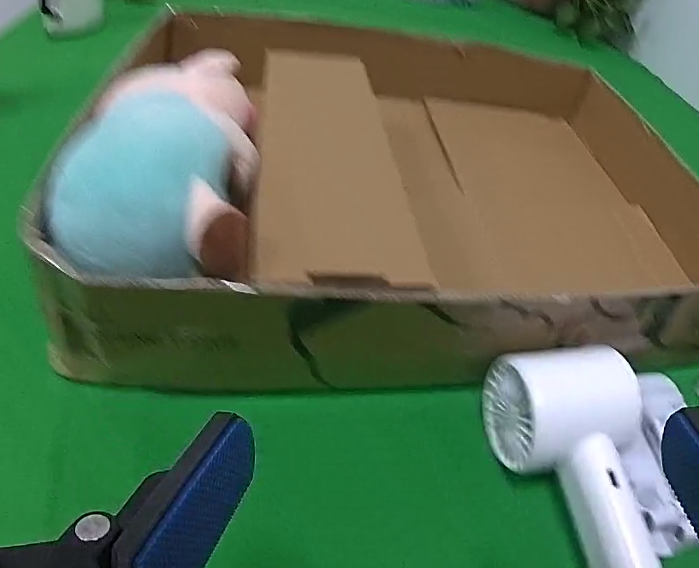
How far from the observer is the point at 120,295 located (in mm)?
225

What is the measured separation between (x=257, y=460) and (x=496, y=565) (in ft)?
0.41

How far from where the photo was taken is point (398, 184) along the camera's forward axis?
301mm

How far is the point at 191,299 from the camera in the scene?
231mm

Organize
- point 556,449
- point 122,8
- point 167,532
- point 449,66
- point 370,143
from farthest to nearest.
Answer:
point 122,8 → point 449,66 → point 370,143 → point 556,449 → point 167,532

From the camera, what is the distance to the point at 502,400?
25.2 centimetres

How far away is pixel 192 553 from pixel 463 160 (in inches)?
17.12

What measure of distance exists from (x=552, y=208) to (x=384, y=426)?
0.874ft

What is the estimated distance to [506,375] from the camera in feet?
0.81

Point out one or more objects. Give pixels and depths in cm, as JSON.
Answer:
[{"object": "white moulded insert", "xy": [655, 493], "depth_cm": 22.4}, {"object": "white hair dryer", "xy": [591, 464], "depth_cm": 21.4}, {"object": "shallow cardboard box", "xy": [671, 177], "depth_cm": 39.3}, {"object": "light blue shirt", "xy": [148, 177], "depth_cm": 23.1}]

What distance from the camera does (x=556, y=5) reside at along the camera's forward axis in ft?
3.44

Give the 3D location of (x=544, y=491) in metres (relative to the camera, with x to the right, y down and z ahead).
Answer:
(0.096, 0.109, 0.243)

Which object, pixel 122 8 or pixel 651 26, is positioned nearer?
pixel 122 8

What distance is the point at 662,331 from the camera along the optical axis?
0.28m

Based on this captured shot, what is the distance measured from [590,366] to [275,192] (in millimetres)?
184

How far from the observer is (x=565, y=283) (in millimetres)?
359

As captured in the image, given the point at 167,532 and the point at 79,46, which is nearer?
the point at 167,532

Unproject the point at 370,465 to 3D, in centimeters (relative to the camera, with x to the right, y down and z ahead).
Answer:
(0.8, 8.9, 24.8)
